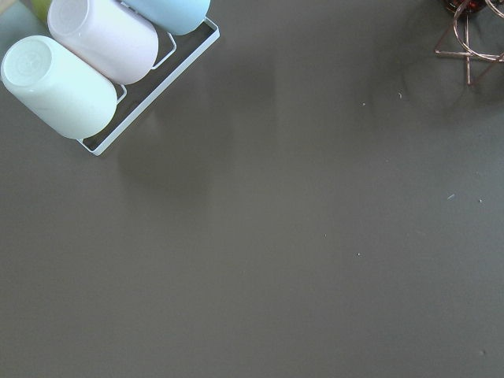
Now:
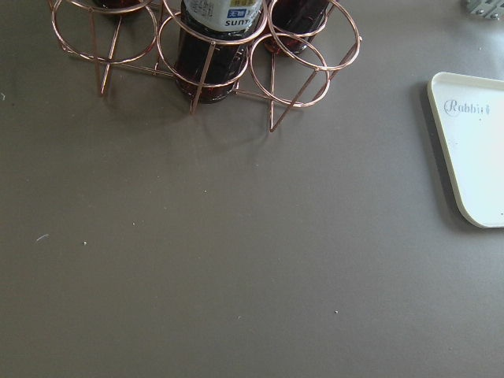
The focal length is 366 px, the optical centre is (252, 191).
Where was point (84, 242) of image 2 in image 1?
[480, 200]
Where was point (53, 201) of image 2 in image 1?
[452, 170]
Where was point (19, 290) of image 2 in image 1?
[444, 233]
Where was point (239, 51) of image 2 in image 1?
out of view
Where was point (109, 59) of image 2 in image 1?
[468, 54]
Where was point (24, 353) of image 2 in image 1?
[456, 276]
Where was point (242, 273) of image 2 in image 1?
out of view
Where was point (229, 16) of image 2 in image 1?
out of view
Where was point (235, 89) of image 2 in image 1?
out of view
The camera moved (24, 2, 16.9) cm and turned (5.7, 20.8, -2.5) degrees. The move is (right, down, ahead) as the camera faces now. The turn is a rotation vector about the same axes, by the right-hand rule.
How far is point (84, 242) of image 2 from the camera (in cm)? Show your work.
Same point in image 1: (480, 200)
Lens distortion: small
Without the rotation = (480, 200) rotated by (-5.7, -20.8, 2.5) degrees = (324, 239)
Shift in x = 324 − 84 = 240 px
Pixels from centre = 324 − 252 = 72 px
Depth = (focal length × move right − pixels from centre × move ahead) ÷ shift = (366 × 24 − 72 × 16.9) ÷ 240 = (8784 − 1216.8) ÷ 240 = 7567.2 ÷ 240 = 31.5 cm
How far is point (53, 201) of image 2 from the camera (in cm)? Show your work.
Same point in image 1: (452, 170)
Lens distortion: small
Without the rotation = (452, 170) rotated by (-5.7, -20.8, 2.5) degrees = (302, 212)
Shift in x = 302 − 53 = 249 px
Pixels from centre = 302 − 252 = 50 px
Depth = (focal length × move right − pixels from centre × move ahead) ÷ shift = (366 × 24 − 50 × 16.9) ÷ 249 = (8784 − 845) ÷ 249 = 7939 ÷ 249 = 31.9 cm
